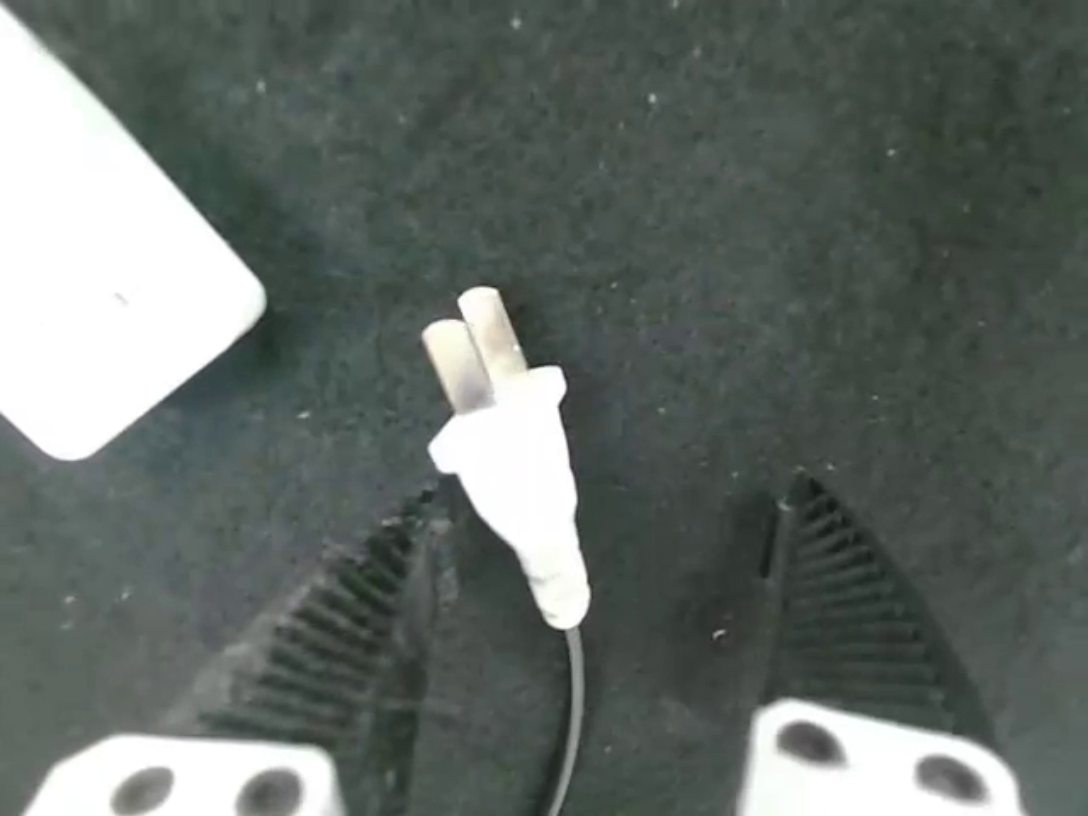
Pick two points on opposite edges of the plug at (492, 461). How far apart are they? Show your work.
Real size ~ 1.9 cm
Edges: (438, 468), (568, 453)
Size in the image = sqrt((568 - 438)**2 + (468 - 453)**2) = 131 px
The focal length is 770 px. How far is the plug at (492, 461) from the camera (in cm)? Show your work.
Distance from the camera = focal length * real size / size in the image = 770 * 1.9 / 131 = 11.2 cm
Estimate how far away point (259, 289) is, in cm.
10.8
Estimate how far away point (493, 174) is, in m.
0.11
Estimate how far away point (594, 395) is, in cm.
12.4
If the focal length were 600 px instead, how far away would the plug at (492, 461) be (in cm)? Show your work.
Distance from the camera = focal length * real size / size in the image = 600 * 1.9 / 131 = 8.7 cm
